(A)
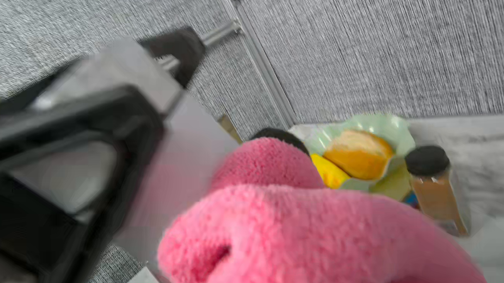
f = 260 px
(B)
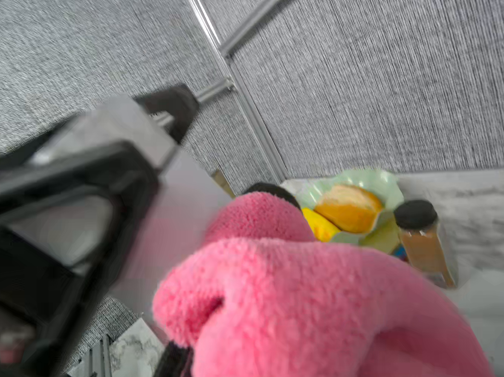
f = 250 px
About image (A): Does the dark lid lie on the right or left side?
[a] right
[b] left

[a] right

